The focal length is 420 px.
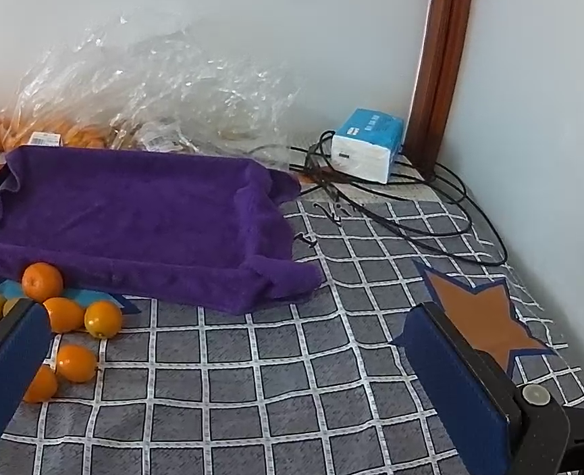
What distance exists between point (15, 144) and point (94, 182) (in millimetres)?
169

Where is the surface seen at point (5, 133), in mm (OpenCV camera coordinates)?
(-436, -151, 514)

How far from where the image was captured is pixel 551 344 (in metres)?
0.399

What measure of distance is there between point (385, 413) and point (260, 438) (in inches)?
3.86

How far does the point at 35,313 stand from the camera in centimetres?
9.2

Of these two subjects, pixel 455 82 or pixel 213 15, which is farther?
pixel 455 82

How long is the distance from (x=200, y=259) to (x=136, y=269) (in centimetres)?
8.0

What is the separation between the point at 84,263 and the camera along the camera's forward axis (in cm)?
34.5

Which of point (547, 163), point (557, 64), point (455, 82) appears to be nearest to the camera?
point (557, 64)

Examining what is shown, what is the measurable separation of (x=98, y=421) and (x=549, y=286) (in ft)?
1.757

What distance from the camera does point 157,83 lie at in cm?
56.5

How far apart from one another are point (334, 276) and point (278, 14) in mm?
421

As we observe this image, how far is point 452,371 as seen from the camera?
8.9 cm

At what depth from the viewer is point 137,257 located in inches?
15.94

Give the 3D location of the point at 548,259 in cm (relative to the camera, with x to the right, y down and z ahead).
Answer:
(34.7, 3.9, 48.4)

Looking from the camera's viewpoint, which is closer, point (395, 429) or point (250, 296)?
point (395, 429)

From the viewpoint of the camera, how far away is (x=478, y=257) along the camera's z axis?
49.6 cm

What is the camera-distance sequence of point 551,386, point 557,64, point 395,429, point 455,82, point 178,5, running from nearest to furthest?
1. point 395,429
2. point 551,386
3. point 557,64
4. point 178,5
5. point 455,82

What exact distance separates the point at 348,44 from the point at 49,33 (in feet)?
1.616

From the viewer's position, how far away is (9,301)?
1.000ft

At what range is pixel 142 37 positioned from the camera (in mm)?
551

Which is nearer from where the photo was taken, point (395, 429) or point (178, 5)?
point (395, 429)

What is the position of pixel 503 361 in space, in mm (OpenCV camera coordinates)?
(210, 125, 359)
